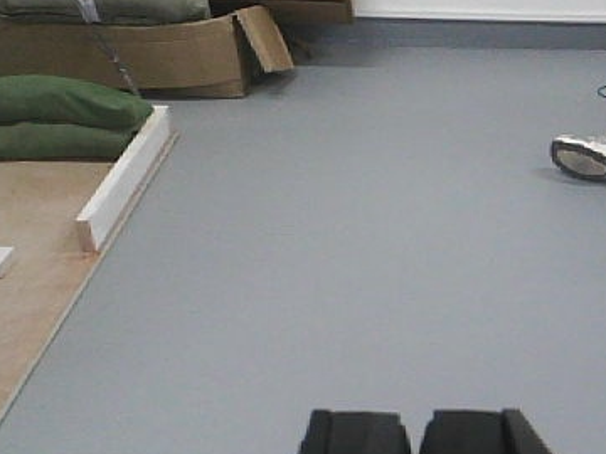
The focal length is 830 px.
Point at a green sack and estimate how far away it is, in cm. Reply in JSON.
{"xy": [9, 100], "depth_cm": 215.3}
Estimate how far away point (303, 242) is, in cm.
191.5
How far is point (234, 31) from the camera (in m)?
2.575
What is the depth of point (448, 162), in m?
2.298
